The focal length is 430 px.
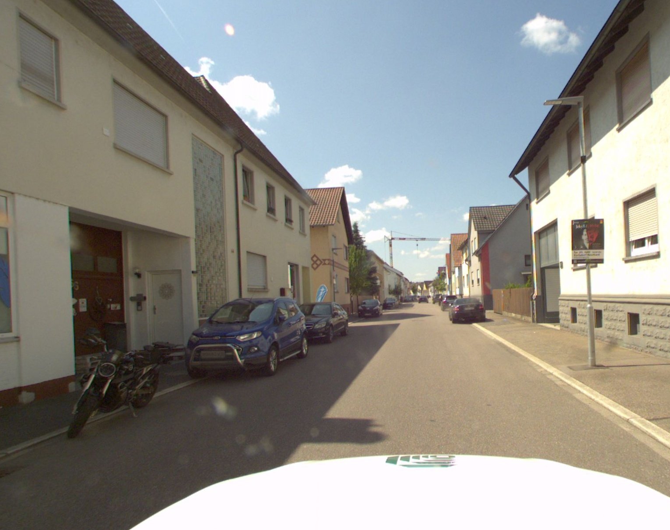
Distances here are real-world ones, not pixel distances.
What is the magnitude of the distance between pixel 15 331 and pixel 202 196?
22.4 ft

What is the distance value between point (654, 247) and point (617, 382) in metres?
3.95

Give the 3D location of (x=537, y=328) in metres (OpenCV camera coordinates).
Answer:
(7.83, 2.39, 15.10)

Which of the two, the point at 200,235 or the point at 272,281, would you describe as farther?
the point at 272,281

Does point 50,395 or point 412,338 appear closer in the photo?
point 50,395

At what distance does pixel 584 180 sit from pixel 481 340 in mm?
6832

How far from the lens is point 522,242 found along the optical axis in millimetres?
32903

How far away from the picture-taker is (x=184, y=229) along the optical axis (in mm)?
12536

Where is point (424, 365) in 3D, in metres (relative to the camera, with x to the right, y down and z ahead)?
(2.00, 2.17, 8.99)

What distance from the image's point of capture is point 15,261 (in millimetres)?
7835

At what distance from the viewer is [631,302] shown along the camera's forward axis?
8723 mm

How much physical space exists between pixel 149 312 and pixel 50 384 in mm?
4864

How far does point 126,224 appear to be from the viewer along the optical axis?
34.0 ft

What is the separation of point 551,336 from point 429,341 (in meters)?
3.86

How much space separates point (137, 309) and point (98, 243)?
1.95 m

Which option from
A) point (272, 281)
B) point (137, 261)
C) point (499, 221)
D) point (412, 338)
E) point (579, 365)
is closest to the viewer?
point (579, 365)

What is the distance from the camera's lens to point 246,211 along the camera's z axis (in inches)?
655

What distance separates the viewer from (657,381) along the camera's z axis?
5.58 m

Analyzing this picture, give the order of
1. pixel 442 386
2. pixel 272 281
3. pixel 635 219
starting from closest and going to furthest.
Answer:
pixel 442 386
pixel 635 219
pixel 272 281

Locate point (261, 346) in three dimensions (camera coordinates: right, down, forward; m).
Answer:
(-1.39, 1.65, 8.95)

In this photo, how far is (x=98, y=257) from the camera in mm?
12242

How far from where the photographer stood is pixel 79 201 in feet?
30.0

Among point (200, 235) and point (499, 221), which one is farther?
point (499, 221)
